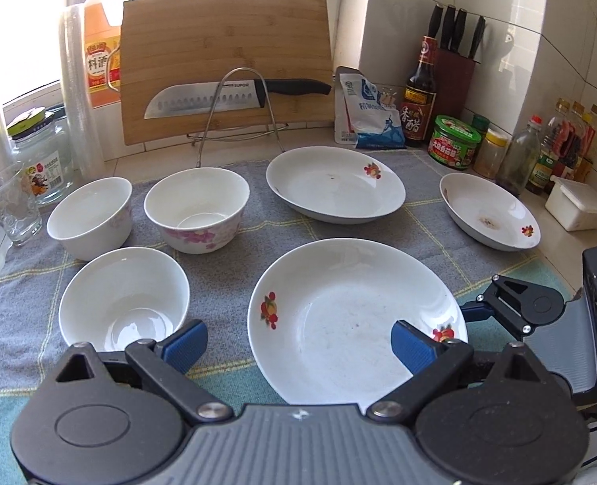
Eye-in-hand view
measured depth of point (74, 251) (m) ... 0.24
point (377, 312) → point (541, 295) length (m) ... 0.15
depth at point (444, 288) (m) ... 0.25
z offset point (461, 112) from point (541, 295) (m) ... 0.40
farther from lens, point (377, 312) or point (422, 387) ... point (377, 312)
